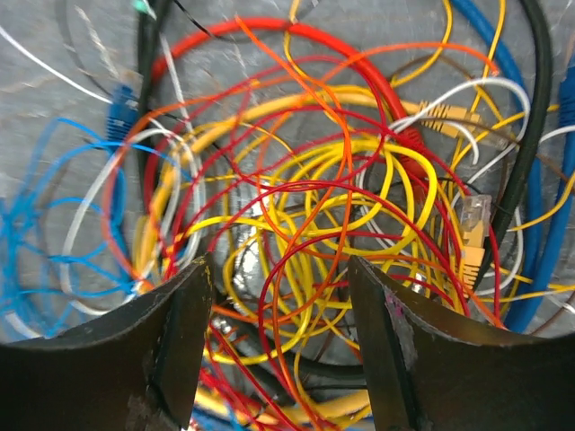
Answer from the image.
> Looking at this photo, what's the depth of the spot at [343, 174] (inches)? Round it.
7 inches from the camera.
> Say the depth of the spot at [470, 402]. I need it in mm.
Estimated at 57 millimetres.
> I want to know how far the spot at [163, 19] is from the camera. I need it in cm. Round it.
The spot at [163, 19] sits about 20 centimetres away.
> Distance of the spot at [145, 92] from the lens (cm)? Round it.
It's 20 centimetres away.
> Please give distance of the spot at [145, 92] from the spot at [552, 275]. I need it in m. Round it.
The distance is about 0.23 metres.
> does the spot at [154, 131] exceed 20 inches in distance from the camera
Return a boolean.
false
